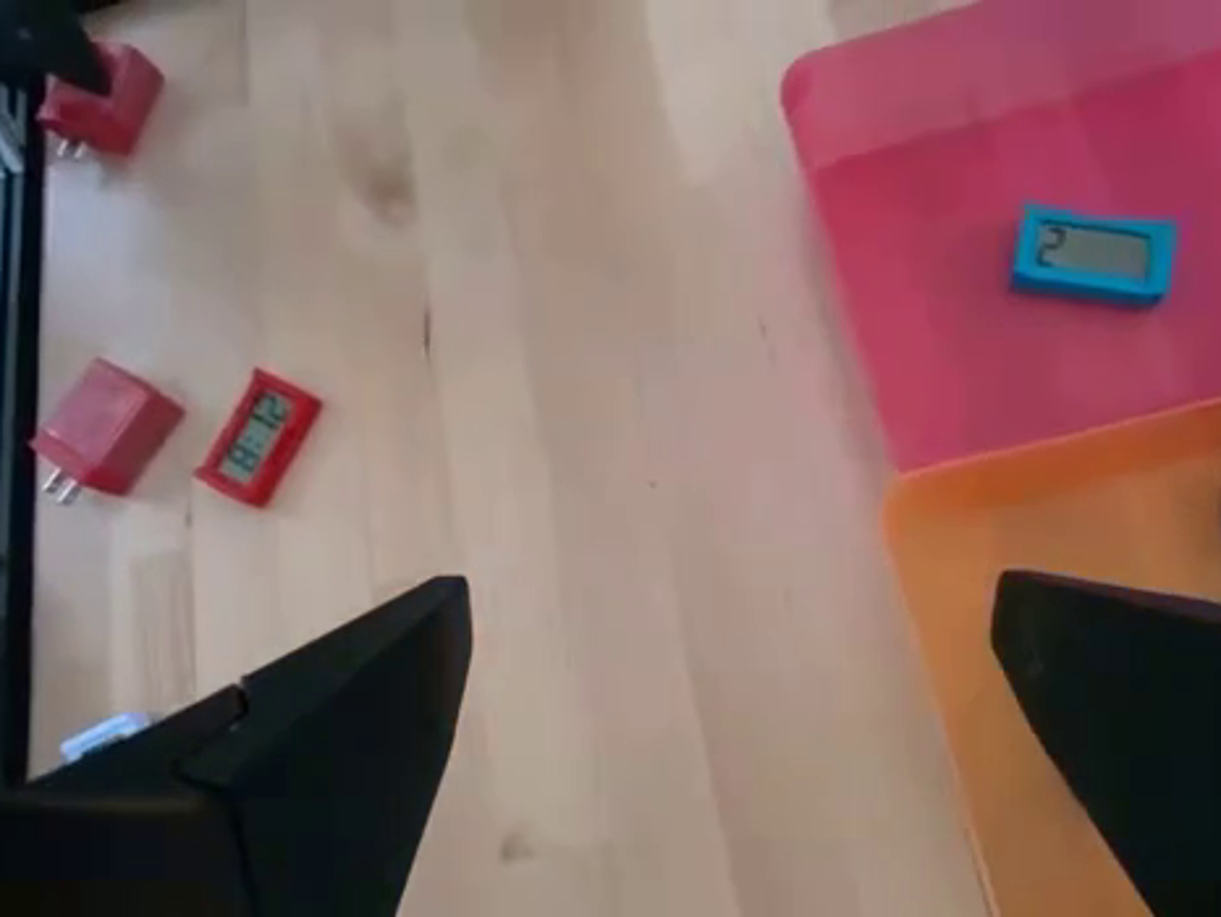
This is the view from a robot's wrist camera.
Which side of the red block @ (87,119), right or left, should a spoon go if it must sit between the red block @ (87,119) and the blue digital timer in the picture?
Right.
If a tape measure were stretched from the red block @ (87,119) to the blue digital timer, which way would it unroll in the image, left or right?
Right.
